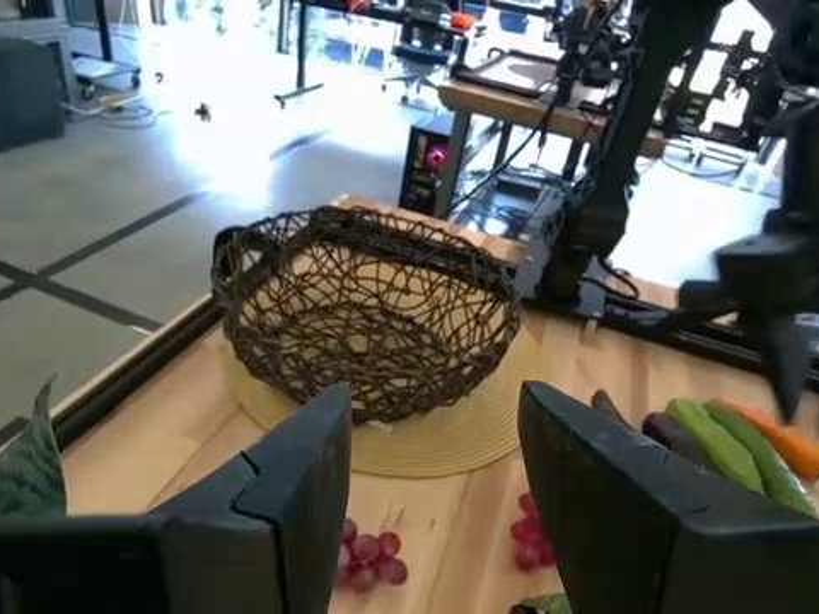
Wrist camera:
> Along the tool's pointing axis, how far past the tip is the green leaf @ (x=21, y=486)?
approximately 9.7 cm
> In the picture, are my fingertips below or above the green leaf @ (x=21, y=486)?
above
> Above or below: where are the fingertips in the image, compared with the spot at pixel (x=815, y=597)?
above
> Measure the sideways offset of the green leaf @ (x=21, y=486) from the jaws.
16.5 cm left
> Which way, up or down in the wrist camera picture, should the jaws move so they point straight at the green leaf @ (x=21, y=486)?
down
